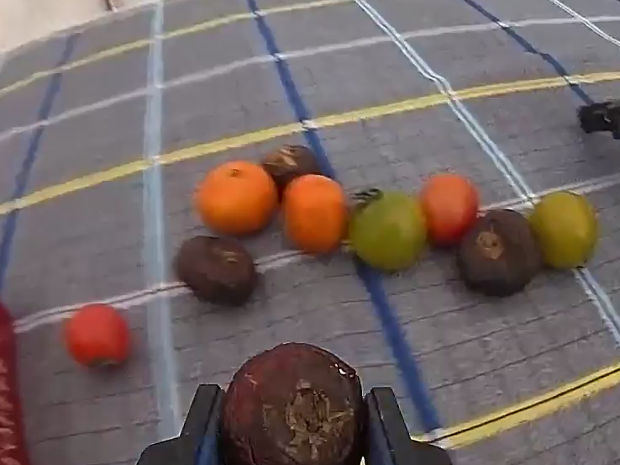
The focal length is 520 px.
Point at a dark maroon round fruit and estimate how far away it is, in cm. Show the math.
Pixel: (217, 267)
Opposite edges: (173, 262), (257, 278)
Apparent span = √((257 − 173)² + (278 − 262)²) = 86 px
Real span ≈ 3.9 cm
Distance = focal length × real span / apparent span = 520 × 3.9 / 86 = 23.6 cm
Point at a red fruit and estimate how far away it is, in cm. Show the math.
Pixel: (96, 335)
Opposite edges: (96, 303), (96, 366)
Apparent span = 366 − 303 = 63 px
Real span ≈ 2.8 cm
Distance = focal length × real span / apparent span = 520 × 2.8 / 63 = 23.1 cm
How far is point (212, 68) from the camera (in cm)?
40.8
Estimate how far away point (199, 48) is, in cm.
44.2
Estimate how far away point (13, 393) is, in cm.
21.7
